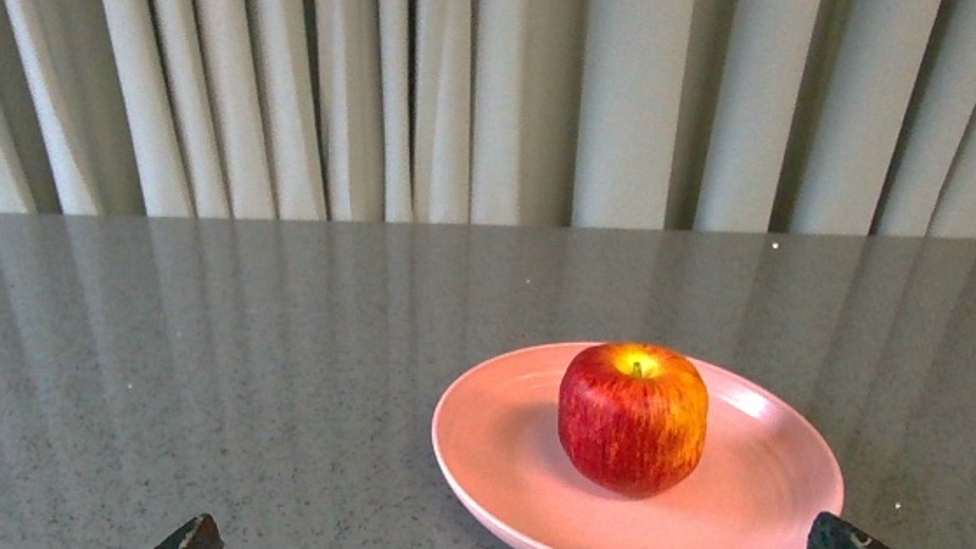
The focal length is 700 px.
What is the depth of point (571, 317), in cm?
53.4
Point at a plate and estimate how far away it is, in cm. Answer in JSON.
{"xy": [756, 507], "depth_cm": 32.7}
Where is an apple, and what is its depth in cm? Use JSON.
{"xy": [634, 416], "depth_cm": 30.5}
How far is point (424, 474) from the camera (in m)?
0.36
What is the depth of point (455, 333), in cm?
50.4
